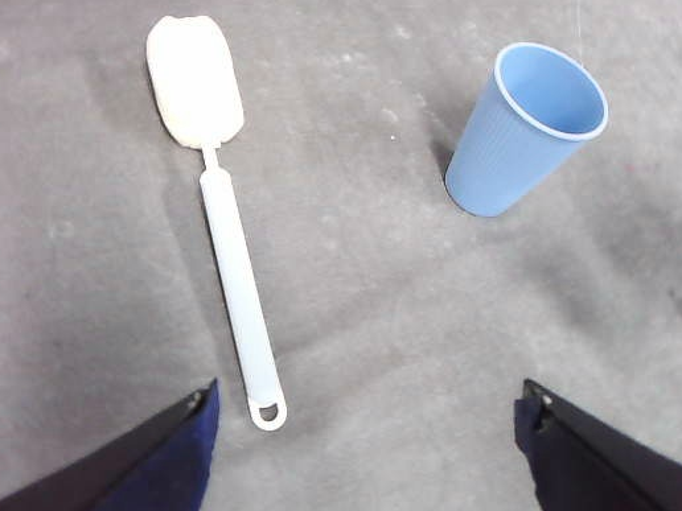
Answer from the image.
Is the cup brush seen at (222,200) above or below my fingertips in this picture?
above

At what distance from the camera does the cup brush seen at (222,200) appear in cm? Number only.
37

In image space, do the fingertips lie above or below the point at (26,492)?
above

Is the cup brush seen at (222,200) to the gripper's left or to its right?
left

